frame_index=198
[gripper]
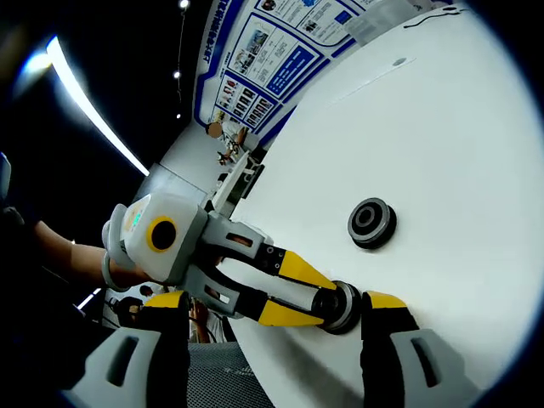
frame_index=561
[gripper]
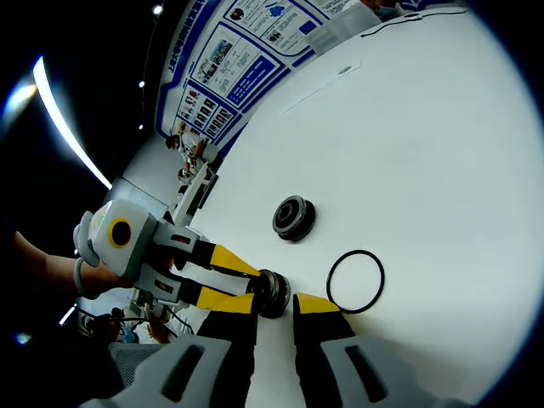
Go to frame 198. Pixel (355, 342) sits 97 millimeters from the camera.
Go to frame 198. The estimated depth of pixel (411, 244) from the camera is 104 millimeters.
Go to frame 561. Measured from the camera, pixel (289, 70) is 1687 millimeters away.
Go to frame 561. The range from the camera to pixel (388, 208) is 110 millimeters.
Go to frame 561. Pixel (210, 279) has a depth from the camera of 273 millimeters.
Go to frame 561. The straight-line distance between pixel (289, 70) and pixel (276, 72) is 166 millimeters.
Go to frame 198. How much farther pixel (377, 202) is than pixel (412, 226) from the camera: 22 millimeters.
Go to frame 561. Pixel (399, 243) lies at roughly 92 millimeters from the camera.
